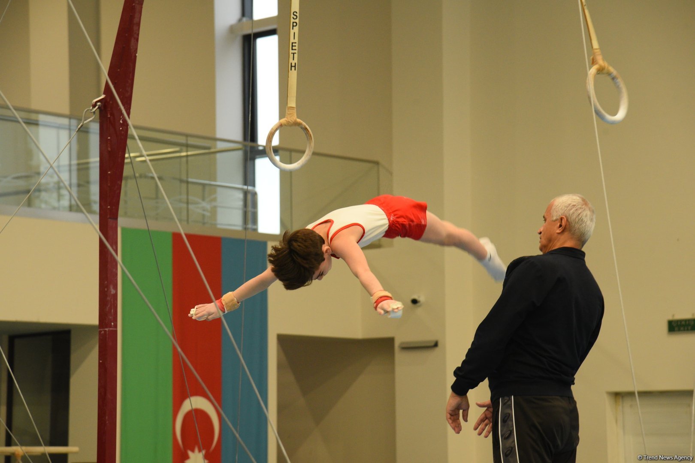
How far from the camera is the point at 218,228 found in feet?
50.4

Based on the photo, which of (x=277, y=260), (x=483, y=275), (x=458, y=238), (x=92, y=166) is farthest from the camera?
(x=483, y=275)

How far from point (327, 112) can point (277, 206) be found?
3.87 metres

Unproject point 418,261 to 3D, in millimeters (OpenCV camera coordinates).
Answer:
(742, 314, 17203)

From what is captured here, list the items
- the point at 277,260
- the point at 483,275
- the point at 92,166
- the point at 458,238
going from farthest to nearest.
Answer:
the point at 483,275
the point at 92,166
the point at 458,238
the point at 277,260

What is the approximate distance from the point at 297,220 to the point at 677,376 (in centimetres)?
405

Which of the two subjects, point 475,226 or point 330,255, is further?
point 475,226

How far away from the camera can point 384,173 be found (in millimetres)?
18141

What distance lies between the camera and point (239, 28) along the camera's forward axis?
2233cm

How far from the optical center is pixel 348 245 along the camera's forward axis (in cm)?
704

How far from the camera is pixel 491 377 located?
5.36m

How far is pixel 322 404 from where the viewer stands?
19.7 meters

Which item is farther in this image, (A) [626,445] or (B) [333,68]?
(B) [333,68]

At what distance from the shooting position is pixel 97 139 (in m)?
13.4

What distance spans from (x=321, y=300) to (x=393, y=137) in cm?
203

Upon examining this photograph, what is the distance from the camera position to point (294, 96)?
690 centimetres

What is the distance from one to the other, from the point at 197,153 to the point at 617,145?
155 inches

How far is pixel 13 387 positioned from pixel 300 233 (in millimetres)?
10249

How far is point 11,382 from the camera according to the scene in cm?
1633

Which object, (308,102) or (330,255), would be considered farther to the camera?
(308,102)

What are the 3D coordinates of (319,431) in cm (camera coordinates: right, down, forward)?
(-34, 238, 1975)

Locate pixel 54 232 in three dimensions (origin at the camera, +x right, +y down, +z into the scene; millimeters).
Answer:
(-2405, 9, 13586)

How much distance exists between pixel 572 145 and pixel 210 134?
632 cm
